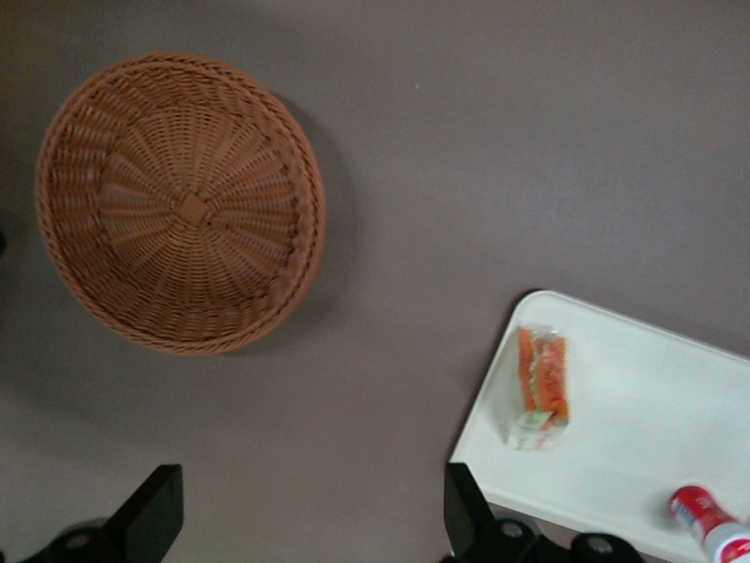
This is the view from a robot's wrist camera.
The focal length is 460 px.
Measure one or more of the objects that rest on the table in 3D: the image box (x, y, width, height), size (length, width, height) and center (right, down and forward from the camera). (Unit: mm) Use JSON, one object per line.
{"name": "brown wicker basket", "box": [36, 53, 290, 301], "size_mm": [281, 279, 61], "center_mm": [-190, -71, 473]}

